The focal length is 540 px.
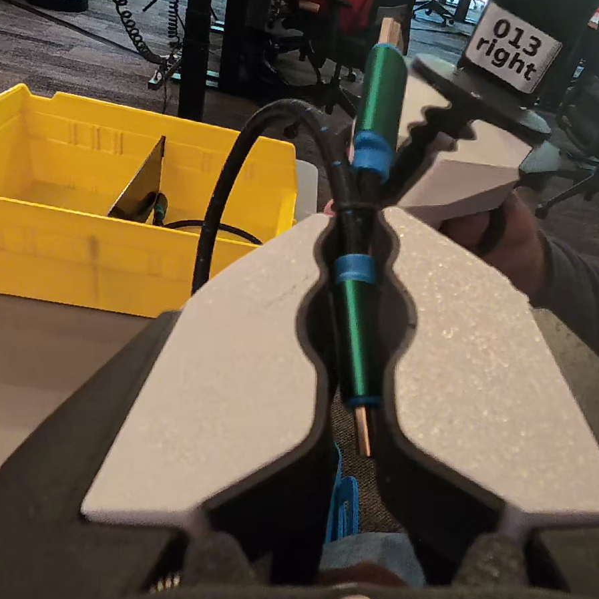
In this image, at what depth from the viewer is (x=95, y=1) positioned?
3.792 meters

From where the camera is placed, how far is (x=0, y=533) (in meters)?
0.067

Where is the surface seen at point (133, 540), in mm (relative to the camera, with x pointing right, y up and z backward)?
(-18, -26, -65)

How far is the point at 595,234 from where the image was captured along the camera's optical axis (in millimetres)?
2407

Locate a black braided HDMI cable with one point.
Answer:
(245,147)

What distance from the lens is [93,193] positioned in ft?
1.998

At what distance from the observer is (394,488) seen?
7.3 cm

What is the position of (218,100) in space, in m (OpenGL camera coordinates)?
(-0.396, 1.040, -2.758)

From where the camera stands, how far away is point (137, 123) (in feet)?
1.873

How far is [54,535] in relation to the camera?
6.6 centimetres

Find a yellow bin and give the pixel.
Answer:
[51,195]

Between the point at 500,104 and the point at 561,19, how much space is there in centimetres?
4.6

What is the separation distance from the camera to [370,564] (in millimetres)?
356

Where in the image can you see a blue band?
(356,269)

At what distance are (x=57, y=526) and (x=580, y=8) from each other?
25.9 cm

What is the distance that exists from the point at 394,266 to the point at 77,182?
580 millimetres
